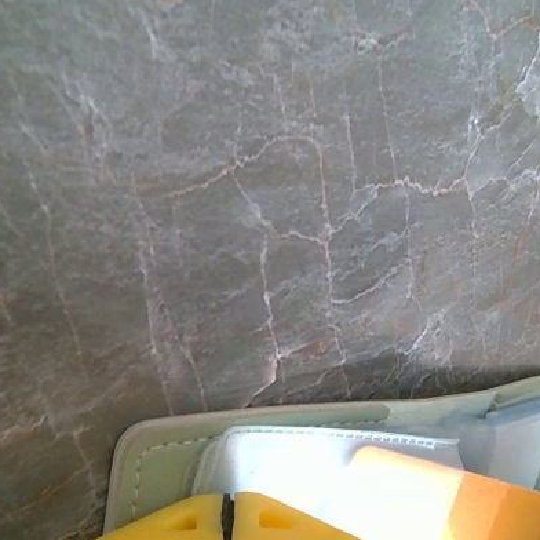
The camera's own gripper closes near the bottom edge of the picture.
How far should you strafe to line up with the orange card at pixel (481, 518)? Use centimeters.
About 5.1 centimeters to the right, I think.

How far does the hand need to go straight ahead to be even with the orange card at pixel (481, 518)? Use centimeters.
Roughly 1.1 centimeters.

